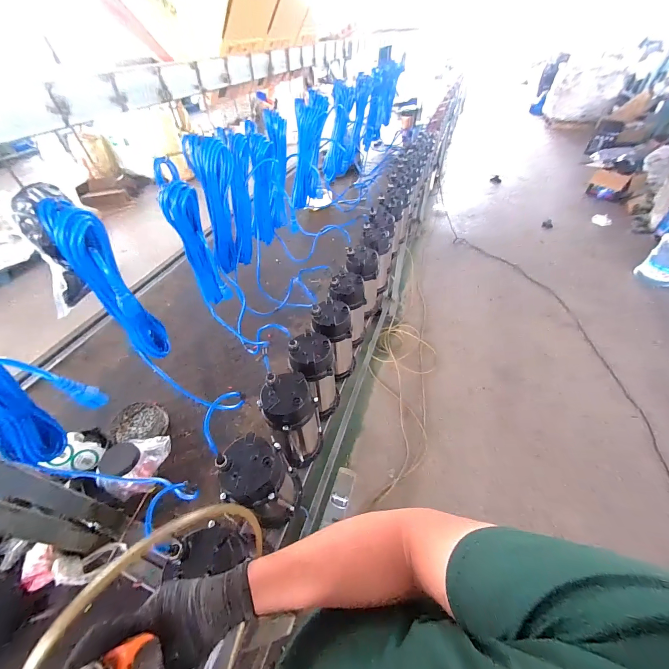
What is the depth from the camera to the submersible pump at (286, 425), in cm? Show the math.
Edges: (269, 373), (307, 466)
Physical size parallel to the image plane ≈ 25.3 cm
Size in pixels = sqrt((307 - 269)^2 + (466 - 373)^2) = 100 px
Focal length ≈ 290 px
Depth = focal length * physical size / size in pixels = 290 * 25.3 / 100 = 73.4 cm
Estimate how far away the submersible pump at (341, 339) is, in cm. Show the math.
Edges: (330, 300), (338, 381)
Physical size parallel to the image plane ≈ 25.9 cm
Size in pixels = sqrt((338 - 330)^2 + (381 - 300)^2) = 81 px
Depth = focal length * physical size / size in pixels = 290 * 25.9 / 81 = 92.7 cm
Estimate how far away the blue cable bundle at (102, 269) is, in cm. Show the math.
Edges: (54, 198), (161, 358)
Physical size parallel to the image plane ≈ 35.9 cm
Size in pixels = sqrt((161 - 54)^2 + (358 - 198)^2) = 192 px
Depth = focal length * physical size / size in pixels = 290 * 35.9 / 192 = 54.2 cm
